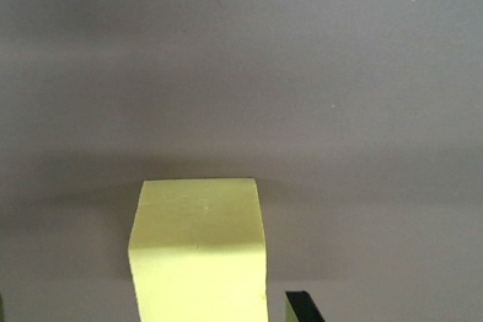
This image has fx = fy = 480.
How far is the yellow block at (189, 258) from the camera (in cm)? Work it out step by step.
Real span: about 6.2 cm
Edges: (129, 261), (264, 256)
Apparent span = sqrt((264 - 129)^2 + (261 - 256)^2) = 135 px
Depth = focal length * real span / apparent span = 480 * 6.2 / 135 = 22.0 cm
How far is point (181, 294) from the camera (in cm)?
22.6
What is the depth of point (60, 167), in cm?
26.4
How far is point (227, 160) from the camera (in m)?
0.255
